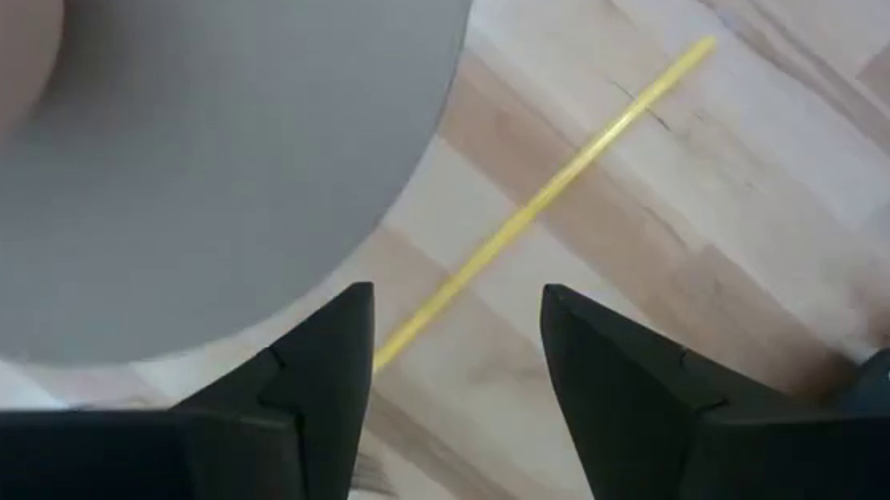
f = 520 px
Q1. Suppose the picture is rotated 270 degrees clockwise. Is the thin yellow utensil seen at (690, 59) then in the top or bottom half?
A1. Top

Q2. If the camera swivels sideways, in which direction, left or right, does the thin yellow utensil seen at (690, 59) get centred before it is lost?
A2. Right

